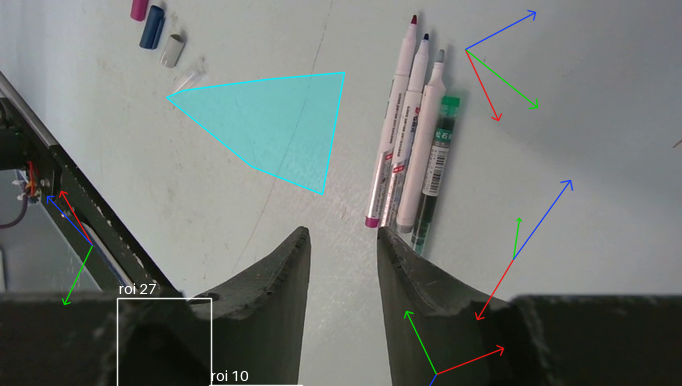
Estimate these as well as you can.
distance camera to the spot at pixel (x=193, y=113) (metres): 0.325
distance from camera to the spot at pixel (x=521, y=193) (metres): 0.192
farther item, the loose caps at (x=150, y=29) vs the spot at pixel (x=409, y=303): loose caps at (x=150, y=29)
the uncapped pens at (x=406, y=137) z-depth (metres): 0.210
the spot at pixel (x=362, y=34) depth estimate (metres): 0.223
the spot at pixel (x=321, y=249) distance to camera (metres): 0.275
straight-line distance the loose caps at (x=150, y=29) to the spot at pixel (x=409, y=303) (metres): 0.362
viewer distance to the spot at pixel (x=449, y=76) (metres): 0.200
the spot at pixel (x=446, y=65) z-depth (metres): 0.200
